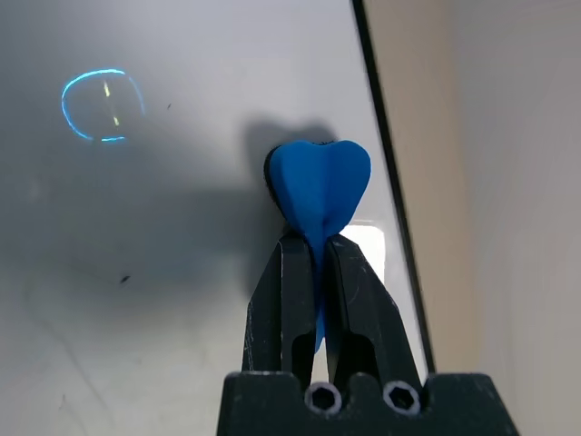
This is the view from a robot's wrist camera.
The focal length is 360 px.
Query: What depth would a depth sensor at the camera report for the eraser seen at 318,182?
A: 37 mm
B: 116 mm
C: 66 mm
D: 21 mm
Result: B
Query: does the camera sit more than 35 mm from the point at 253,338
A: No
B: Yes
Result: B
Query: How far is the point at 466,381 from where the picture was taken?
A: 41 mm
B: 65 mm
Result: B
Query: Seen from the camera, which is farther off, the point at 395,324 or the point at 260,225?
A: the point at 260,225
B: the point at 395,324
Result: A
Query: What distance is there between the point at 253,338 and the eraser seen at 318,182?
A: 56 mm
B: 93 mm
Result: A
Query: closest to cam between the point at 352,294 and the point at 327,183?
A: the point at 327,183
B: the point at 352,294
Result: B
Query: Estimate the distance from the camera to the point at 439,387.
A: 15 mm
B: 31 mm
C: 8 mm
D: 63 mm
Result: D
